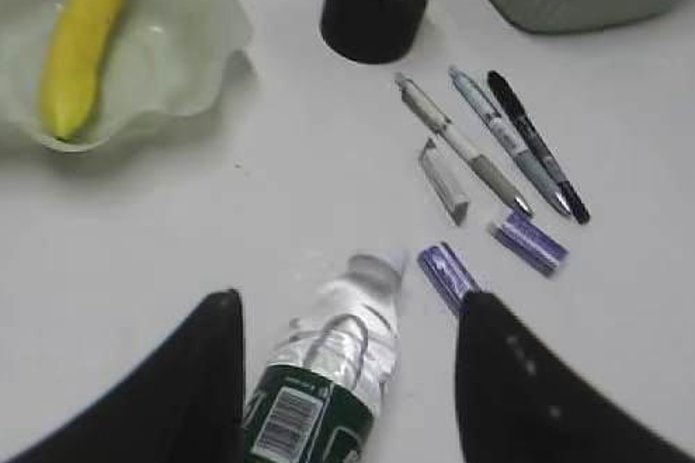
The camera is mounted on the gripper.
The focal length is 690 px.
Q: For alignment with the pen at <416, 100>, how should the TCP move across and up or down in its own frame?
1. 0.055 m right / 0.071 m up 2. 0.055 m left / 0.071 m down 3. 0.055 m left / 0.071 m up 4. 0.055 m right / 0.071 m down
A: 4.
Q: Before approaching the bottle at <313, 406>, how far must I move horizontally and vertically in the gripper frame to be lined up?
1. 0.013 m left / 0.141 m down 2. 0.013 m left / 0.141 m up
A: 1.
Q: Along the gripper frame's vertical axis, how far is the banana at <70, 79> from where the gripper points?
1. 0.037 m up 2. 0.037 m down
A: 2.
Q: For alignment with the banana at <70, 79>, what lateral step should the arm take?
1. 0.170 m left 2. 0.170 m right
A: 1.
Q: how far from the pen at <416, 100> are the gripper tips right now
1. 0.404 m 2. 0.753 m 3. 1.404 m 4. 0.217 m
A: 1.
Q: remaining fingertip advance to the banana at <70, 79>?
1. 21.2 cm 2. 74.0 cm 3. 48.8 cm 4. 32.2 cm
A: 4.
